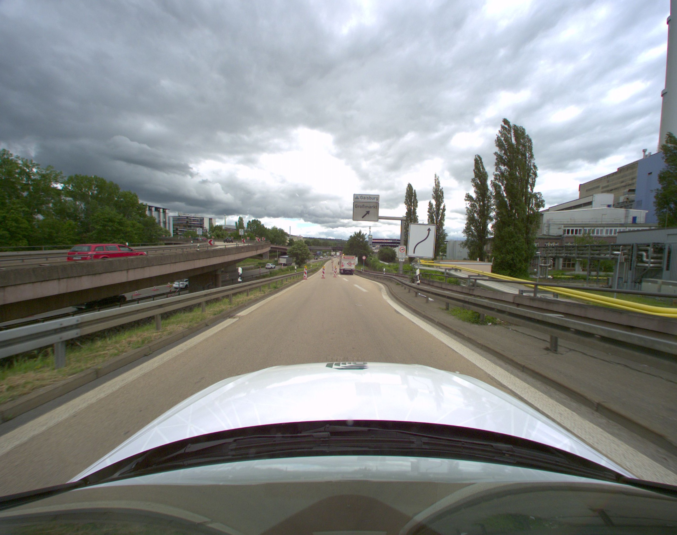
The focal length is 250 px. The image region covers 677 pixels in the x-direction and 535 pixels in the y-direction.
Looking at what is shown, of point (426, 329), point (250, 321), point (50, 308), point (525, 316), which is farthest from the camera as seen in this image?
point (50, 308)

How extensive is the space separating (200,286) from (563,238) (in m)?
97.1

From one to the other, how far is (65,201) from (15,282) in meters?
64.9

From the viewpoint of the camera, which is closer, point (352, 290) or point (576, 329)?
point (576, 329)

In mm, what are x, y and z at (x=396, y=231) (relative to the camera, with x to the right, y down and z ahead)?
(2573, -1654, 12326)

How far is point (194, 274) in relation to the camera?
2546 centimetres

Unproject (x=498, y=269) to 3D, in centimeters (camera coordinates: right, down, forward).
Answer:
(3414, 80, 5565)

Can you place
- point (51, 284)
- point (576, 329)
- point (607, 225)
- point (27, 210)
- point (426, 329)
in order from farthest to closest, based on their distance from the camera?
point (607, 225) → point (27, 210) → point (51, 284) → point (426, 329) → point (576, 329)

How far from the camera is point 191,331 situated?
19.0 ft

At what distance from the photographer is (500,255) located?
54418 millimetres

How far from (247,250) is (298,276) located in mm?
6481

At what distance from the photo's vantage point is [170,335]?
5232mm

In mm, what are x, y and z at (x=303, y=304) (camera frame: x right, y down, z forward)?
(-1598, 1529, 10260)

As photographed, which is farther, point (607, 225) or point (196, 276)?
point (607, 225)

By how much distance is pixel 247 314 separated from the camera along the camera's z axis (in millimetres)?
8149

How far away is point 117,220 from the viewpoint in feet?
172

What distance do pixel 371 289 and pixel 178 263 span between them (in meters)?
13.2

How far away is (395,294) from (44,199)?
74320 mm

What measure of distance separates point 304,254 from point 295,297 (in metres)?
57.0

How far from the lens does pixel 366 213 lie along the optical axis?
26895 mm

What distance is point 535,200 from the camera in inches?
2231

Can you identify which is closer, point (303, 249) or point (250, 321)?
point (250, 321)

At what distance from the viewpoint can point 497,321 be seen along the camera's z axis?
20.7ft
